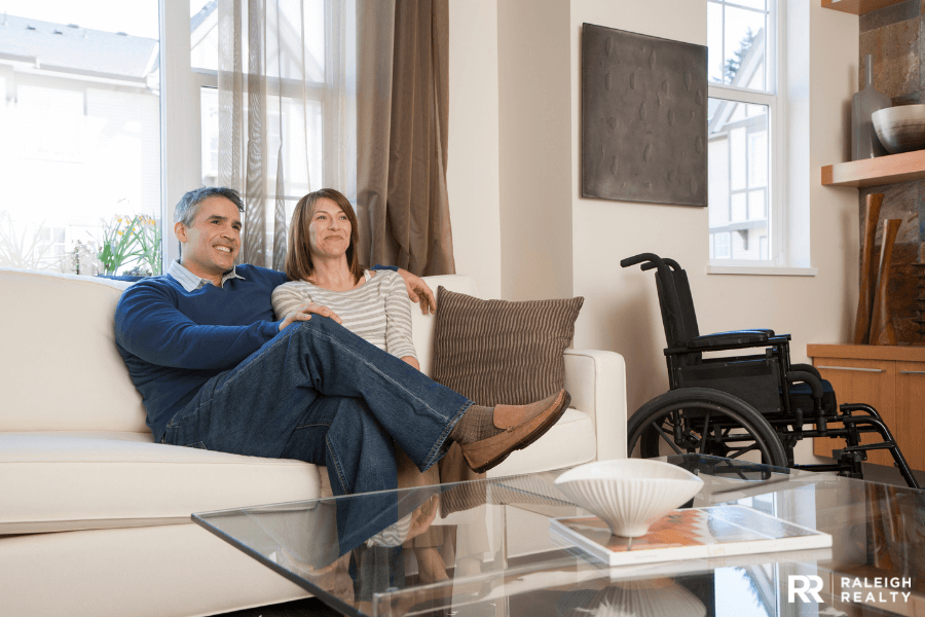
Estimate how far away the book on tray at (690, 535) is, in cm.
99.5
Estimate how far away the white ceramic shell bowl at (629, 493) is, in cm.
95.3
